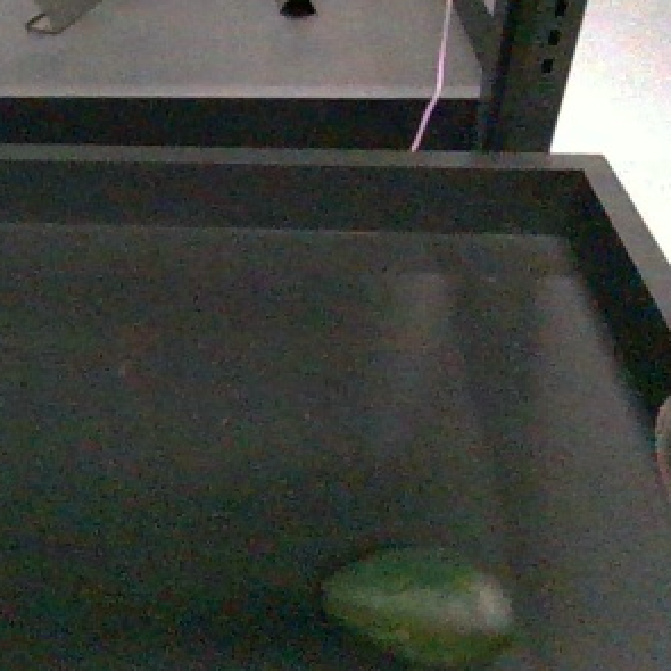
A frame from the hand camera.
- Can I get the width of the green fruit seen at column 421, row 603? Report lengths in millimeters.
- 58 millimeters
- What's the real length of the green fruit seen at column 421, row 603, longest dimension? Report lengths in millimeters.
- 85 millimeters
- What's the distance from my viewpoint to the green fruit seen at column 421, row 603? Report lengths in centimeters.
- 45.8 centimeters
